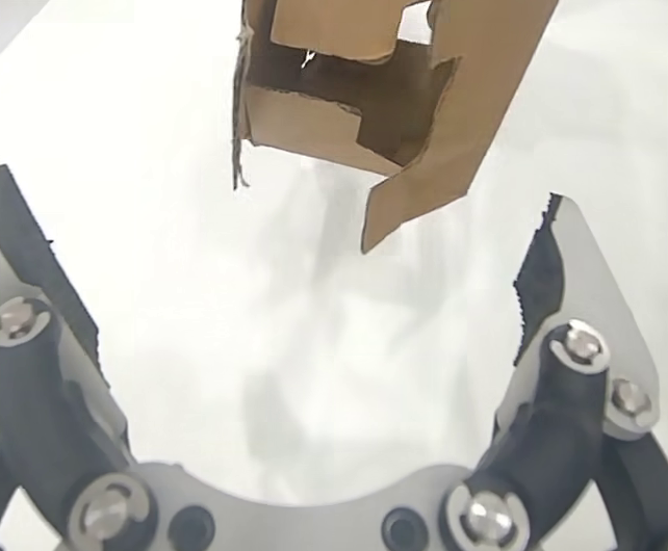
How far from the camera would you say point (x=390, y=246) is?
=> 13.7 in
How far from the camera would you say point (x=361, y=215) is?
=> 14.0 in
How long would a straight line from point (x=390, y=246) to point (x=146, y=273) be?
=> 6.6 in
